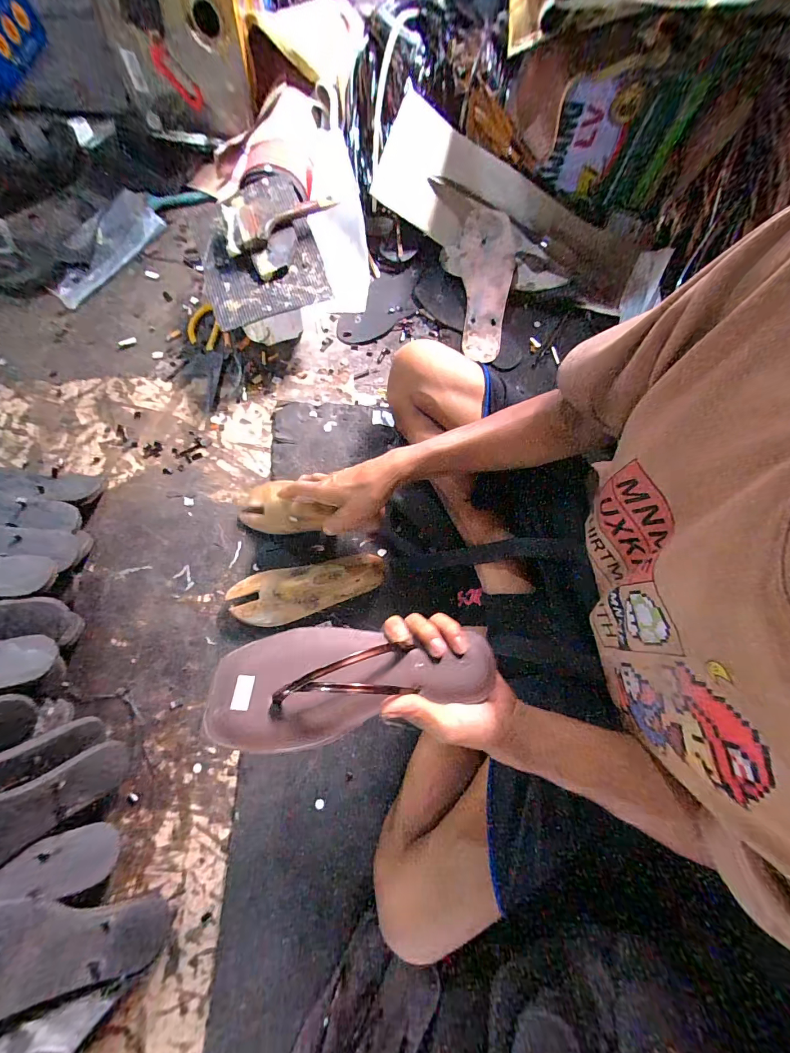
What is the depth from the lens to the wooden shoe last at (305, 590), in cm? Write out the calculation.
Edge pixels: (228, 608), (384, 577)
True span parallel to the image plane ≈ 22.9 cm
Span in the image = √((384 − 228)² + (608 − 577)²) = 159 px
Focal length ≈ 370 px
Distance from the camera = focal length × true span / span in the image = 370 × 22.9 / 159 = 53.3 cm
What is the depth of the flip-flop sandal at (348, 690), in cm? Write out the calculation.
Edge pixels: (202, 721), (489, 644)
True span parallel to the image plane ≈ 24.3 cm
Span in the image = √((489 − 202)² + (721 − 644)²) = 297 px
Distance from the camera = focal length × true span / span in the image = 370 × 24.3 / 297 = 30.3 cm
